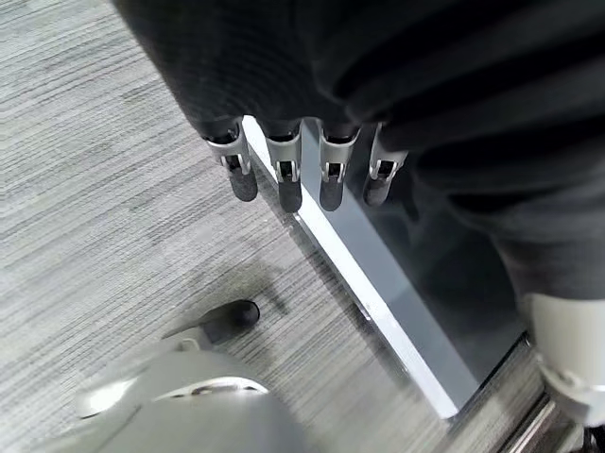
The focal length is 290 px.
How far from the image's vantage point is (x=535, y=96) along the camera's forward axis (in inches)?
1.90

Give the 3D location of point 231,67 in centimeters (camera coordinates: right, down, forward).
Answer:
(-1.7, -3.9, 6.6)

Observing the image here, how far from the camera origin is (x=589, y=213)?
5.6 centimetres

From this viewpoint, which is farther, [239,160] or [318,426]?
[318,426]

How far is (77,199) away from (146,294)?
20.7cm

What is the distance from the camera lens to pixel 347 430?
0.57 m

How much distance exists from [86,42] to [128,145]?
0.704 feet

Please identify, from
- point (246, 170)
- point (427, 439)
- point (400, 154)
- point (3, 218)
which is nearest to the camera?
point (400, 154)

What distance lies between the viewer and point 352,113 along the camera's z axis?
6.7cm

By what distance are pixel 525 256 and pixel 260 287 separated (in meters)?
0.53

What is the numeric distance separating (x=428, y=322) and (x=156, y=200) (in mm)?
523

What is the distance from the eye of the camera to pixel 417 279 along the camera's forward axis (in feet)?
1.58

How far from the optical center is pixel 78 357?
500 millimetres

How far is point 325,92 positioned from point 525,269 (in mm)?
62

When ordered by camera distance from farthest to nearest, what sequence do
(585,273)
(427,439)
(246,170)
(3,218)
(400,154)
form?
1. (427,439)
2. (3,218)
3. (246,170)
4. (400,154)
5. (585,273)

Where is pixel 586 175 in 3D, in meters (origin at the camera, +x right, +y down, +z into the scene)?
(0.047, -0.012, 0.050)

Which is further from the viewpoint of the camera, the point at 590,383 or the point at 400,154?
the point at 400,154

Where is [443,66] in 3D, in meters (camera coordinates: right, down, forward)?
(0.023, -0.031, 0.051)

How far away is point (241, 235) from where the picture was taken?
1.896 feet

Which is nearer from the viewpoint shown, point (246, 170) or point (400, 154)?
point (400, 154)

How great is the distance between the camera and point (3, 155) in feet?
1.66

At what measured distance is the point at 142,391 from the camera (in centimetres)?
16.3

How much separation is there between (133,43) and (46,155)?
0.885 feet
